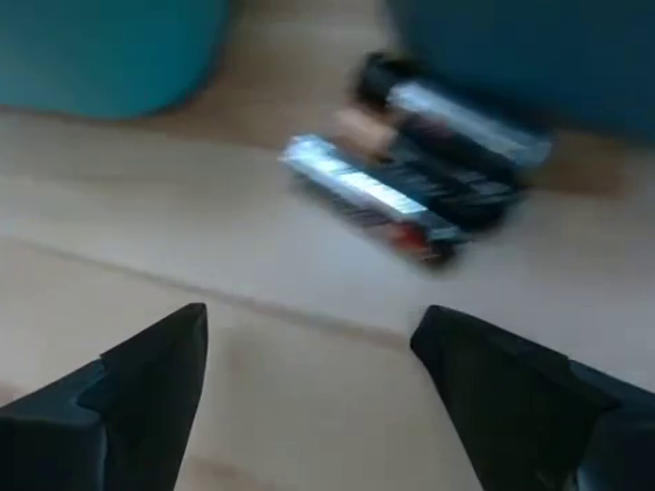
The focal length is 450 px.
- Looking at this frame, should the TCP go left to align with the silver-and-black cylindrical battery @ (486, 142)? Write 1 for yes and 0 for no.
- 0
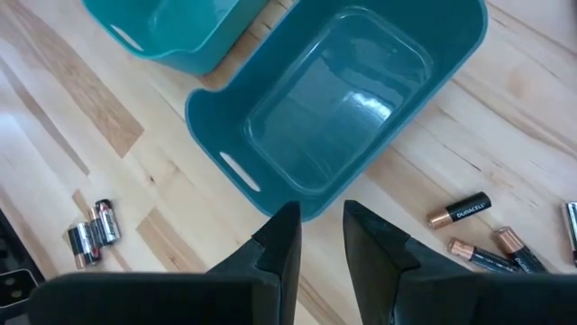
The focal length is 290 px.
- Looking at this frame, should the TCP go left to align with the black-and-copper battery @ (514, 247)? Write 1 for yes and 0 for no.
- 0
